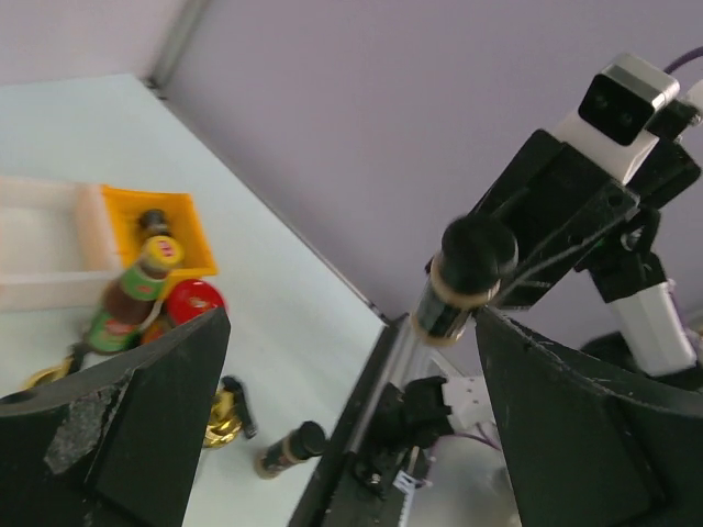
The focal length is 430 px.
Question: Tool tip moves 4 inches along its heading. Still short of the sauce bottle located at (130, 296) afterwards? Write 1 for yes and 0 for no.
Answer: 1

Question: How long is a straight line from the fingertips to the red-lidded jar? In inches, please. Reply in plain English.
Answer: The gap between the jaw tips and the red-lidded jar is about 14.1 inches.

